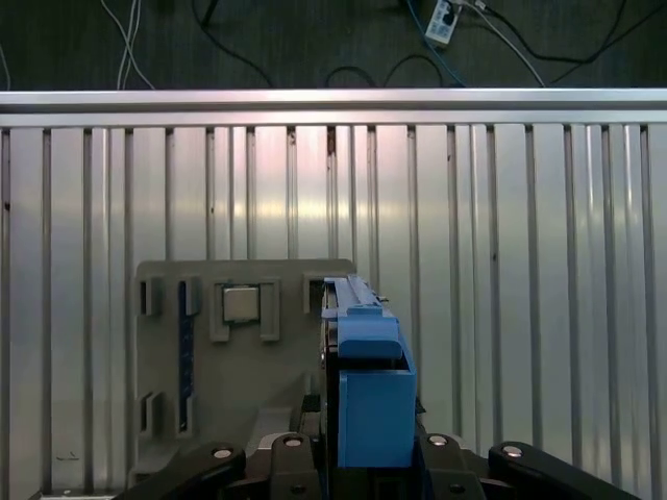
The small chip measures 33 mm across.
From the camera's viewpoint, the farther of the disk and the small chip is the small chip.
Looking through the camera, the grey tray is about 393 mm away.
